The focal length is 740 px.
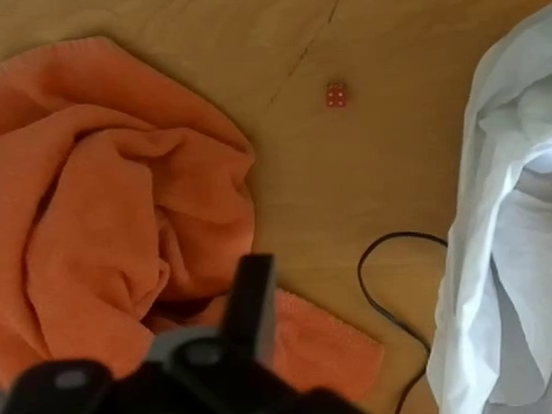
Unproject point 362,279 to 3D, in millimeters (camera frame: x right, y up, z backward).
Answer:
(74, -62, -627)

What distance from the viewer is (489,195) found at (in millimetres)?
282

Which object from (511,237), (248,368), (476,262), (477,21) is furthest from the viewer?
(477,21)

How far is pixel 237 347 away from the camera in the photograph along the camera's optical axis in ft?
0.396

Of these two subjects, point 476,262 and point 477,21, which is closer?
point 476,262

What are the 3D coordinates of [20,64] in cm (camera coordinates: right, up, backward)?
(-19.6, 11.0, -58.9)

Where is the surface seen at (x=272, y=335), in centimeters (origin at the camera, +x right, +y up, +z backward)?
(-0.1, -2.5, -14.6)

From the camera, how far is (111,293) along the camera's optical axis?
1.814 feet

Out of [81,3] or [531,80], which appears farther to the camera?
[81,3]

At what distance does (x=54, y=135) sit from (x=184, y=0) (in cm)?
14.0

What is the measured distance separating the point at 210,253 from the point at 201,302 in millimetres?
48

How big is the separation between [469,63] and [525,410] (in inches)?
10.15

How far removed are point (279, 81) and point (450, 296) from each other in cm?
30.6

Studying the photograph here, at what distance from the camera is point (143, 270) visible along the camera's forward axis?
568 millimetres

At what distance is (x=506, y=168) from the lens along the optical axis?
0.271m

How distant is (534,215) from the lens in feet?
1.490

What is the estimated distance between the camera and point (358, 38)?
557mm

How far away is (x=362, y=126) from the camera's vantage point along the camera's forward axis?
584 millimetres

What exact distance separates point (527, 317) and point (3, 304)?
0.373 m

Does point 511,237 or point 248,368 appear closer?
point 248,368

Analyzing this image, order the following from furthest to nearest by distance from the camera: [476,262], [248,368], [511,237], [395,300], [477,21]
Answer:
[395,300] > [477,21] > [511,237] > [476,262] > [248,368]

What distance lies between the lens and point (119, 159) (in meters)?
0.555

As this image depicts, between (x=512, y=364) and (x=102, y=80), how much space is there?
36.7cm
